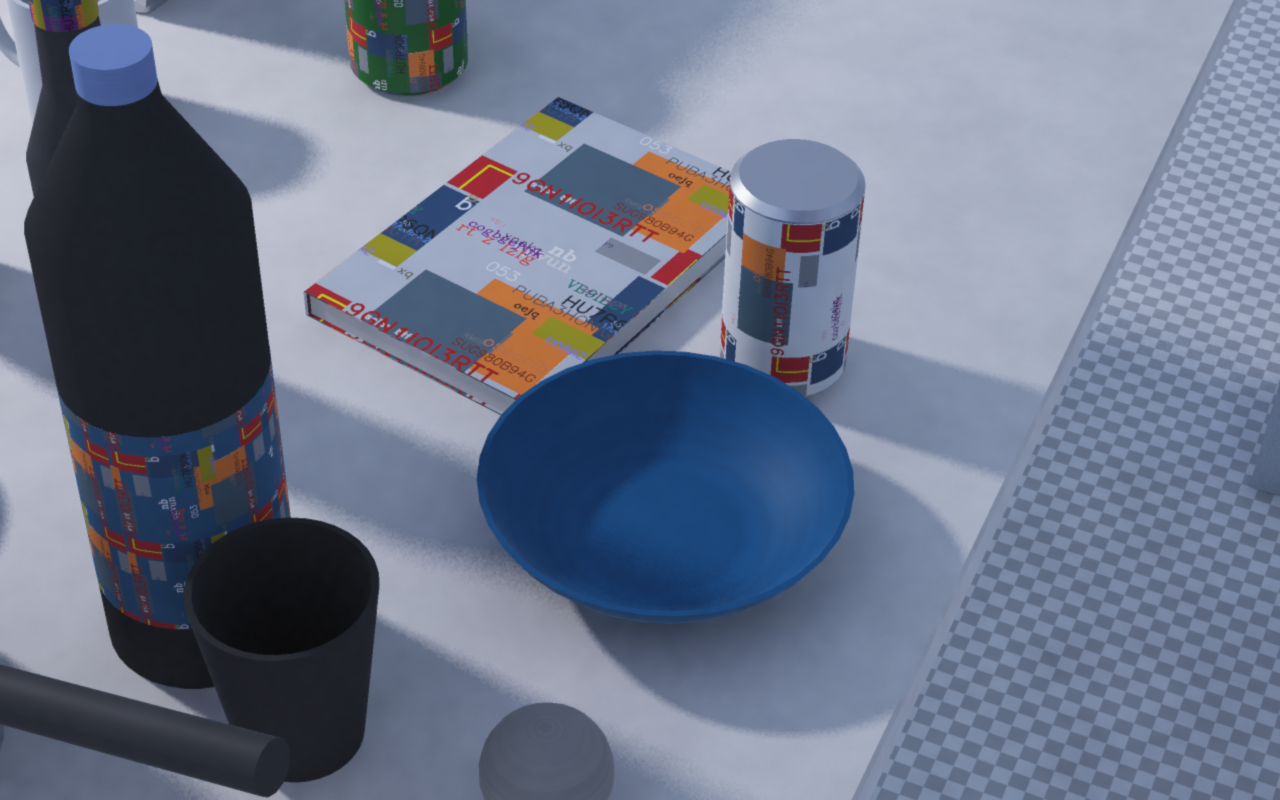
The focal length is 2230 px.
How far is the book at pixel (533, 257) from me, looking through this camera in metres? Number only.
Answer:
1.199
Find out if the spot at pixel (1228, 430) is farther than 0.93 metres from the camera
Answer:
yes
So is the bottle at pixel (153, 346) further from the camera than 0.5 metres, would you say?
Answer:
yes
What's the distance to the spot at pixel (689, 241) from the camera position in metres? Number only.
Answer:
1.212
